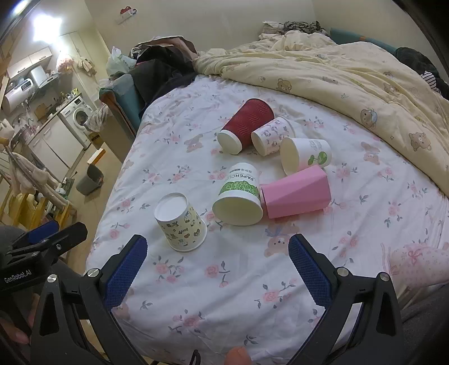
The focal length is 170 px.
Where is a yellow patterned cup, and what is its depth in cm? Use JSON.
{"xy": [181, 224], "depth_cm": 22.3}
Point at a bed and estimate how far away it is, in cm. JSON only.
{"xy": [252, 280], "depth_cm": 19.9}
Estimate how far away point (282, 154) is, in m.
0.305
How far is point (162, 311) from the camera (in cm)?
18.6
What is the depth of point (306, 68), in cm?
42.7
